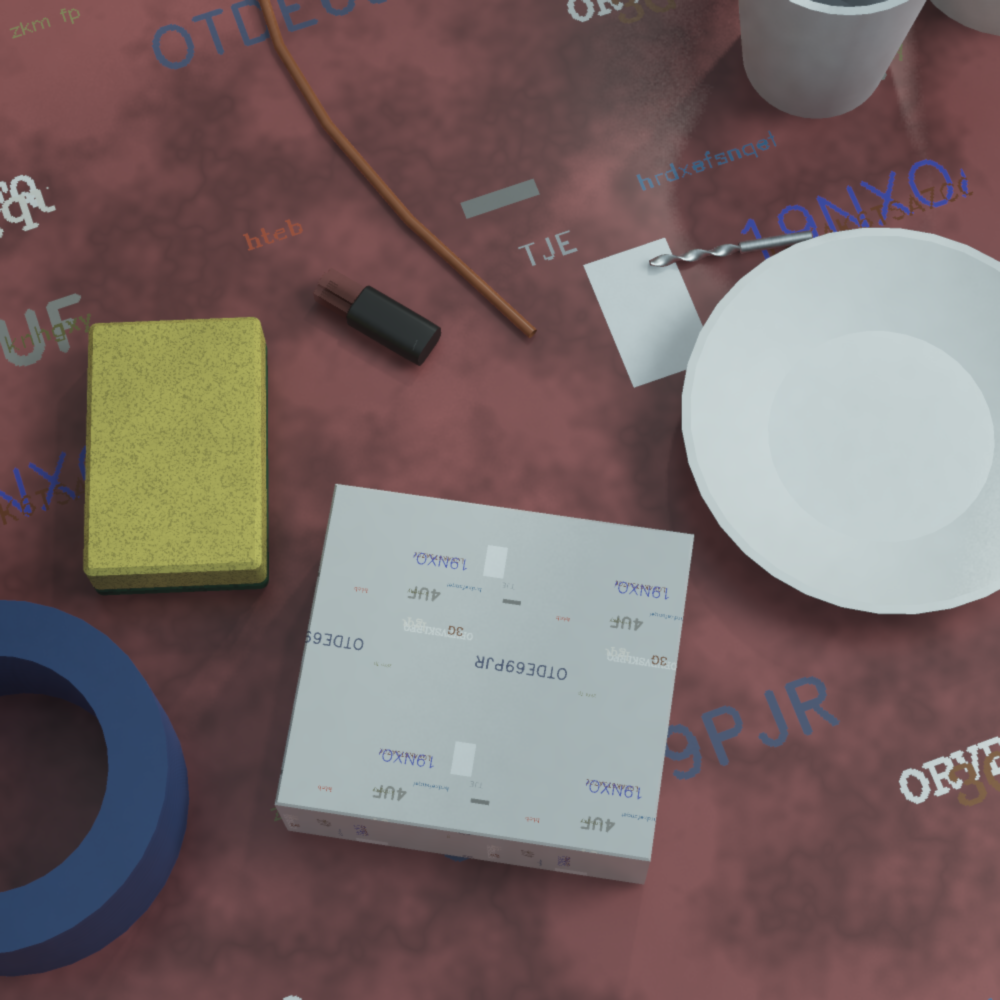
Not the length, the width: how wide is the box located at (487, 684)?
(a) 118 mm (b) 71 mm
(a)
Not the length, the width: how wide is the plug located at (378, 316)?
16 mm
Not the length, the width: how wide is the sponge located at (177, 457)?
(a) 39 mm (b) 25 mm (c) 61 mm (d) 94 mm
(c)
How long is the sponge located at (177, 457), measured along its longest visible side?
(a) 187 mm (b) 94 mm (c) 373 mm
(b)
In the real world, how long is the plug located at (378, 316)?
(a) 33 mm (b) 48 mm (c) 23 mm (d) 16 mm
(b)
